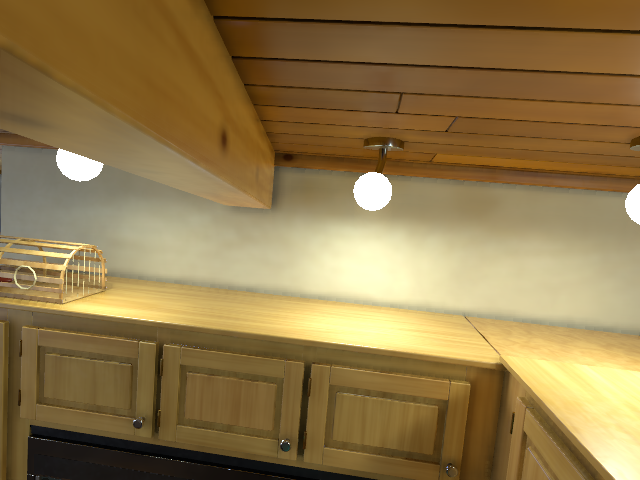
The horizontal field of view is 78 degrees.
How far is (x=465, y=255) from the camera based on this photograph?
145.2 centimetres

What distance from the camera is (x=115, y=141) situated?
0.444m

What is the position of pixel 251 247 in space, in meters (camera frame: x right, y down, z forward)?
(-0.266, 0.029, 1.543)

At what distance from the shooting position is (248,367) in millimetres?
1083

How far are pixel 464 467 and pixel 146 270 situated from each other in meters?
1.306

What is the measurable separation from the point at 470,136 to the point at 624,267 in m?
0.847

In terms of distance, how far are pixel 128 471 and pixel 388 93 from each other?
49.12 inches

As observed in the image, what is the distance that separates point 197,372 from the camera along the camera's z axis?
111.1 cm

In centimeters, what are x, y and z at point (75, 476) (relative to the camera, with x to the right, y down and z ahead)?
(-72.7, 70.3, 117.9)

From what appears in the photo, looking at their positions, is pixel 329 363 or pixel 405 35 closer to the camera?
pixel 405 35

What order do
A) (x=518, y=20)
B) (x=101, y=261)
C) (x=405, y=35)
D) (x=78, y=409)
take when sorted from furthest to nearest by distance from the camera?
(x=101, y=261) > (x=78, y=409) > (x=405, y=35) > (x=518, y=20)

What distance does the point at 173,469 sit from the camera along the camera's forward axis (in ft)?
3.748

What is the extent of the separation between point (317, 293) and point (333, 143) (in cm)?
58.0

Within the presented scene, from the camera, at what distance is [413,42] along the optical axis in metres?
0.584

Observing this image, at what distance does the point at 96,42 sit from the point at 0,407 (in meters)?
1.353

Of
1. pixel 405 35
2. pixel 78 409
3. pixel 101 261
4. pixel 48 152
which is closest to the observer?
pixel 405 35

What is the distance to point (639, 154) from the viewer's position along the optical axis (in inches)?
41.68

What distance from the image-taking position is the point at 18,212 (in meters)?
1.645

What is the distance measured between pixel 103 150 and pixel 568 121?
0.897 m

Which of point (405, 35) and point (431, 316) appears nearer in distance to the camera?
point (405, 35)

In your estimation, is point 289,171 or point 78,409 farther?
point 289,171

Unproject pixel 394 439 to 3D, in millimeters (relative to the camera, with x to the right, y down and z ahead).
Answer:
(198, 530, 1054)

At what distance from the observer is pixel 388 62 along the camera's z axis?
657 mm
